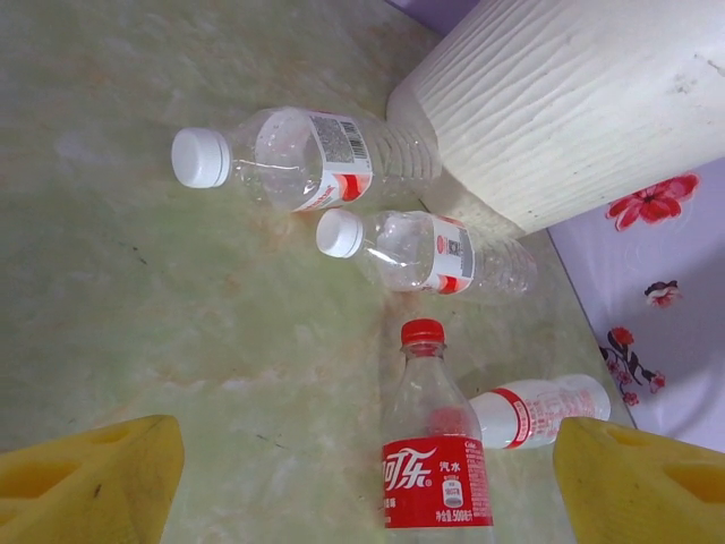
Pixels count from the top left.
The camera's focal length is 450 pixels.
**Question:** Which way, right or left in the camera view, would the labelled bottle at (298, 159) need to slide to close the horizontal gap with the Coca-Cola bottle at (434, 467)?
1) right
2) left
**Answer:** 1

**Question:** Using pixel coordinates with the origin at the top-left corner, does the labelled bottle at (298, 159) have a larger x value than the Coca-Cola bottle at (434, 467)?
1) no
2) yes
**Answer:** 1

**Question:** Measuring distance in pixels from the image's bottom edge, which of the Coca-Cola bottle at (434, 467) or the labelled bottle at (298, 159) is farther?
1) the Coca-Cola bottle
2) the labelled bottle
**Answer:** 2

